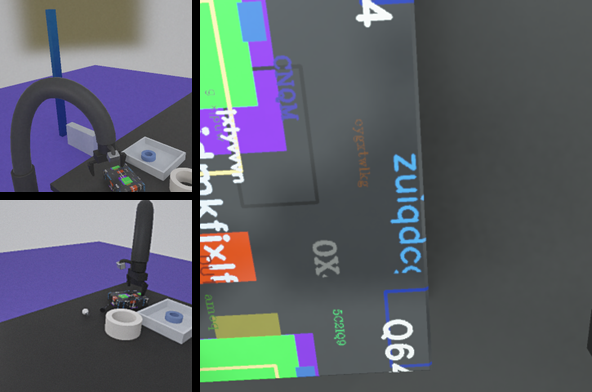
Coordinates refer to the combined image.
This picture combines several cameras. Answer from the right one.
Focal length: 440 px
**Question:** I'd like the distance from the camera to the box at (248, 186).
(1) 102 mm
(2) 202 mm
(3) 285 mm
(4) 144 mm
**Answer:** (1)

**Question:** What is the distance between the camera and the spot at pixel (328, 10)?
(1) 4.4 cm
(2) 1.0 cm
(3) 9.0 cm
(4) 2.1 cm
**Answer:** (3)

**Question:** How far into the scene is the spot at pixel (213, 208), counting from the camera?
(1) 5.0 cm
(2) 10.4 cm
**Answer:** (2)

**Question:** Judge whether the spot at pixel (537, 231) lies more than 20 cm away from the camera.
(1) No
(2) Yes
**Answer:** (1)

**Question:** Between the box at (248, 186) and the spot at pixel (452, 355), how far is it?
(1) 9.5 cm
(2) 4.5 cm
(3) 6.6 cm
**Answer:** (1)

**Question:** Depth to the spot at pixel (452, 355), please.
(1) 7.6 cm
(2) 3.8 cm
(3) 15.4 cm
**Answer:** (3)

